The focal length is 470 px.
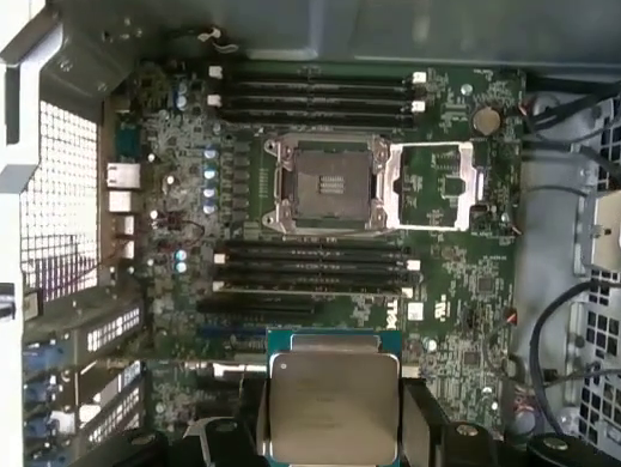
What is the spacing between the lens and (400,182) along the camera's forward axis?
35.7cm

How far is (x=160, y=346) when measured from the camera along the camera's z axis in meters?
0.365

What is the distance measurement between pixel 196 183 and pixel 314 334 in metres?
0.226

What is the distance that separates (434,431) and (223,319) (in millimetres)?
265

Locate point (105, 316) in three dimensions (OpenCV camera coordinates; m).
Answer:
(-0.130, 0.053, 0.295)

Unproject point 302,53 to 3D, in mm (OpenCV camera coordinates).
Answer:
(-6, -131, 348)

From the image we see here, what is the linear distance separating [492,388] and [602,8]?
267 mm

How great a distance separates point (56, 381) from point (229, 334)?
0.443 ft

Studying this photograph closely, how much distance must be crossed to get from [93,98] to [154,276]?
135mm

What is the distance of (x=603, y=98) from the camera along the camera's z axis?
371 mm

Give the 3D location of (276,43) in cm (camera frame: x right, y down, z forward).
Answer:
(-2.4, -13.2, 33.3)

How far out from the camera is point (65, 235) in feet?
0.901

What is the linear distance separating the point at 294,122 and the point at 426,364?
212 mm

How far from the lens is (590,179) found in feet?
1.234

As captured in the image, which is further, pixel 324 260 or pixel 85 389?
pixel 324 260

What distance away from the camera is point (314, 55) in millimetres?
352

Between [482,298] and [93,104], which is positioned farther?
[482,298]

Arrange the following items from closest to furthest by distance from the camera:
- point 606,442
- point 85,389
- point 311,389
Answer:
point 311,389
point 85,389
point 606,442

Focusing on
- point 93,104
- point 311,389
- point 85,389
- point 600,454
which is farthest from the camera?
point 93,104

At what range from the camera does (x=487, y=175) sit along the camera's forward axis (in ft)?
1.190

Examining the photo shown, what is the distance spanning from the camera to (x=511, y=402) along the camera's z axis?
0.368 metres

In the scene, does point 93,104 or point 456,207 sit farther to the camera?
point 456,207

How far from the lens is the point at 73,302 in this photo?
282 millimetres
